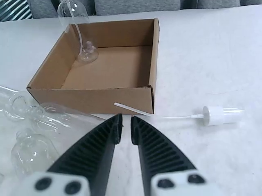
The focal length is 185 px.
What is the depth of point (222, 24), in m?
0.348
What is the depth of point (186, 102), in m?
0.243
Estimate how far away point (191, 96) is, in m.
0.248
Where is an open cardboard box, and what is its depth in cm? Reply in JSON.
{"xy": [94, 99], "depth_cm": 21.8}
